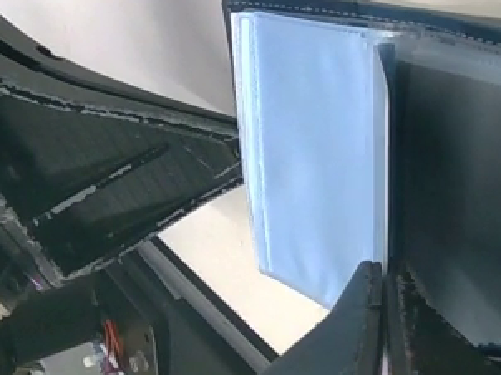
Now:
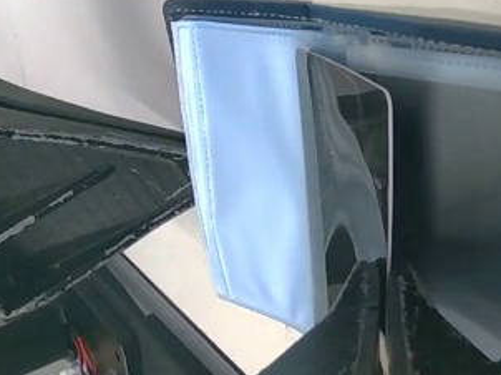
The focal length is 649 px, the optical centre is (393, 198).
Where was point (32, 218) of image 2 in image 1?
[93, 187]
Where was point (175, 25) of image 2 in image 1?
[234, 16]
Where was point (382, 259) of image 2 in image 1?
moved
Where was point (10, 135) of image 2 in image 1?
[80, 109]
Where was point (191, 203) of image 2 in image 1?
[238, 182]
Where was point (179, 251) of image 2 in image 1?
[216, 233]
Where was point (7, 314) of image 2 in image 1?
[65, 276]
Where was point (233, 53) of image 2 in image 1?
[291, 38]
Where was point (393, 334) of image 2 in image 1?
on the gripper
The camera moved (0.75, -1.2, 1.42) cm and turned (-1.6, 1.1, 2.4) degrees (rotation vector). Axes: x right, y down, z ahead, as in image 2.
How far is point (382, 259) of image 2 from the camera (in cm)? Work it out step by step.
Match in image 1: it moved, so can't triangulate
Depth by eye ≈ 14.5 cm
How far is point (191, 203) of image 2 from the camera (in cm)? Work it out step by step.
Match in image 1: (238, 182)
Lens distortion: small
Corrected for the turn = (238, 182) rotated by (1.6, -1.1, -2.4) degrees = (224, 171)
Shift in x = 224 - 191 = 33 px
Pixels from centre = 224 - 393 = -169 px
Depth = (focal length · move right - pixels from centre · move ahead) / shift = (649 · 0.75 - (-169) · 1.42) / 33 = (486.75 - (-239.98)) / 33 = 726.73 / 33 = 22.0 cm
